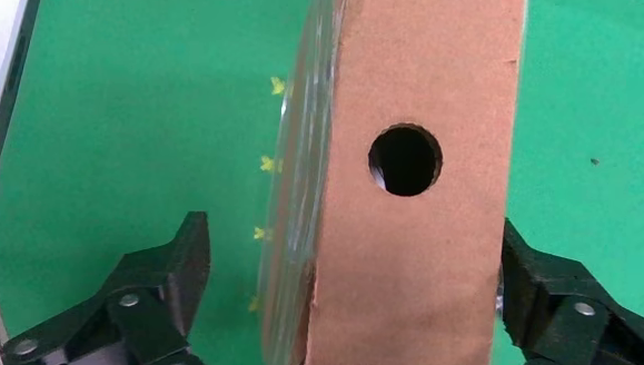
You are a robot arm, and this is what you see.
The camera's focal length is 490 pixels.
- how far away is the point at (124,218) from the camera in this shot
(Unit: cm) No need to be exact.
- The camera is 38 centimetres from the point at (124,218).
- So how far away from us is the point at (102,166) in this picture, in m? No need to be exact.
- Roughly 0.38 metres.
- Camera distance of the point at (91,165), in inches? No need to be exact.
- Around 15 inches.
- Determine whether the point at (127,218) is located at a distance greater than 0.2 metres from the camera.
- Yes.
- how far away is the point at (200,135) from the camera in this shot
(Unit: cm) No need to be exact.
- It's roughly 39 centimetres from the lens.
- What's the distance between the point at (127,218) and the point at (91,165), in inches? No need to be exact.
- I get 2 inches.
